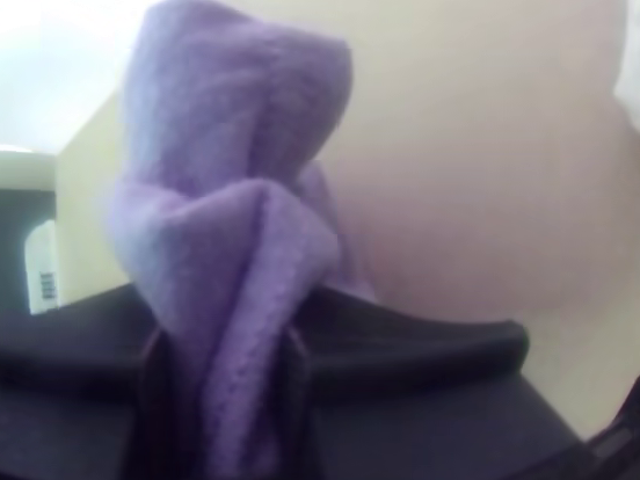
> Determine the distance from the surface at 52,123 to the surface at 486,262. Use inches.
37.6in.
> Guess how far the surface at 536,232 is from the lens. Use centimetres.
19.2cm.
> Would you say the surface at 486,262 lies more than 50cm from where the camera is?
No.
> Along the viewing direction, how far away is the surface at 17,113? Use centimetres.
67.0cm.
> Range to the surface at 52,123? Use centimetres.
76.5cm.
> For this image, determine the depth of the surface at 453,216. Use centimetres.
22.2cm.
